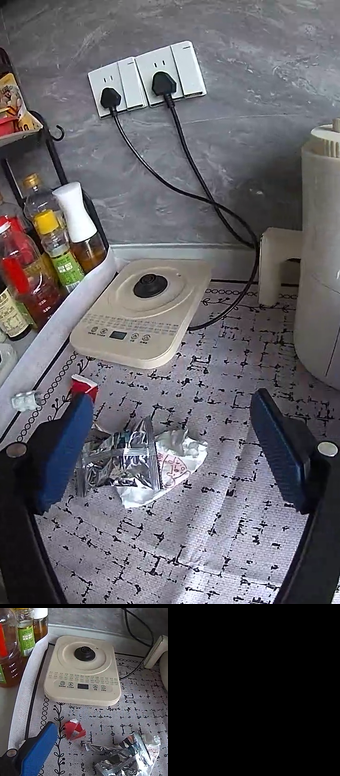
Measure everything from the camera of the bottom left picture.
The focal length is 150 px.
[INFO] the red scrap at (75, 730) / the patterned mat at (138, 710) distance: 16.1 centimetres.
[INFO] the crumpled foil wrapper at (126, 761) / point (37, 677) distance: 27.4 centimetres.
[INFO] point (62, 623) / point (142, 764) distance: 42.2 centimetres.
[INFO] point (31, 761) / point (145, 744) distance: 24.9 centimetres.
[INFO] point (162, 723) / point (124, 746) distance: 13.2 centimetres.
[INFO] farther from viewpoint the crumpled foil wrapper at (126, 761) vs the patterned mat at (138, 710): The patterned mat.
[INFO] point (142, 764) distance to camera: 23.3 centimetres.
